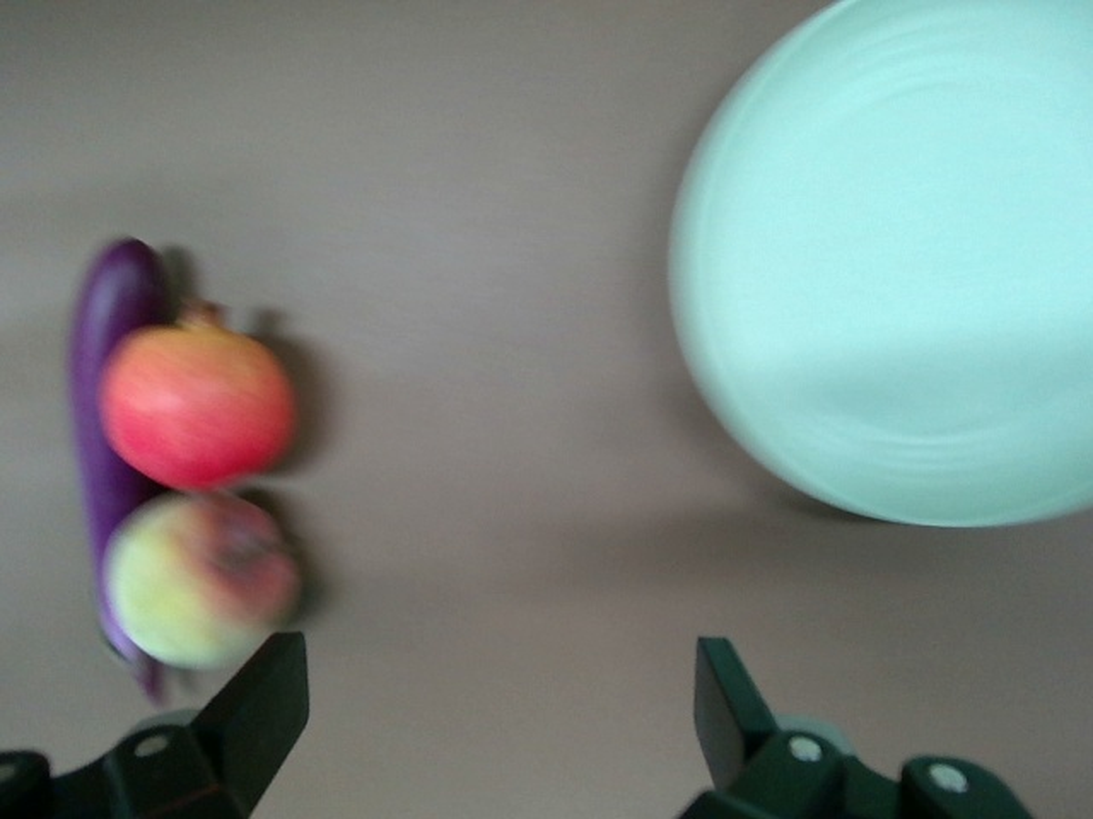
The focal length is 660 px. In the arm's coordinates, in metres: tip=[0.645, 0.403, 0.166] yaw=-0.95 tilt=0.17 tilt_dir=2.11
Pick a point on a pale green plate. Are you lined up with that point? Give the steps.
Pale green plate: at (882, 231)
Where the gripper would land: (584, 498)
Error right in the picture ≈ 0.133 m
Error up in the picture ≈ 0.125 m
Picture right, in the arm's axes = (cos(yaw), sin(yaw)) = (cos(-0.95), sin(-0.95)) = (0.582, -0.813)
Picture up, in the arm's axes = (-sin(yaw), cos(yaw)) = (0.813, 0.582)
Move = error right · picture right + error up · picture up = 0.133 · (0.582, -0.813) + 0.125 · (0.813, 0.582) = (0.179, -0.035) m
Goal = tip + move = (0.645, 0.403) + (0.179, -0.035) = (0.824, 0.368) m
Length of the move = √(0.179² + (-0.035)²) = 0.182 m
Lined up (within 0.02 m)? 0.182 ≥ 0.02, so no
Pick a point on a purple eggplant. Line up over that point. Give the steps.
Purple eggplant: at (127, 289)
Where the gripper would land: (584, 498)
Error right in the picture ≈ -0.222 m
Error up in the picture ≈ 0.106 m
Picture right, in the arm's axes = (cos(yaw), sin(yaw)) = (cos(-0.95), sin(-0.95)) = (0.582, -0.813)
Picture up, in the arm's axes = (-sin(yaw), cos(yaw)) = (0.813, 0.582)
Move = error right · picture right + error up · picture up = -0.222 · (0.582, -0.813) + 0.106 · (0.813, 0.582) = (-0.043, 0.242) m
Goal = tip + move = (0.645, 0.403) + (-0.043, 0.242) = (0.602, 0.645) m
Length of the move = √((-0.043)² + 0.242²) = 0.246 m
Lined up before moving (within 0.02 m)? 0.246 ≥ 0.02, so no
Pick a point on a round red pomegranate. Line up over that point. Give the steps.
Round red pomegranate: at (195, 396)
Where the gripper would land: (584, 498)
Error right in the picture ≈ -0.170 m
Error up in the picture ≈ 0.055 m
Picture right, in the arm's axes = (cos(yaw), sin(yaw)) = (cos(-0.95), sin(-0.95)) = (0.582, -0.813)
Picture up, in the arm's axes = (-sin(yaw), cos(yaw)) = (0.813, 0.582)
Move = error right · picture right + error up · picture up = -0.170 · (0.582, -0.813) + 0.055 · (0.813, 0.582) = (-0.054, 0.170) m
Goal = tip + move = (0.645, 0.403) + (-0.054, 0.170) = (0.591, 0.573) m
Length of the move = √((-0.054)² + 0.170²) = 0.178 m
Lined up before moving (within 0.02 m)? 0.178 ≥ 0.02, so no
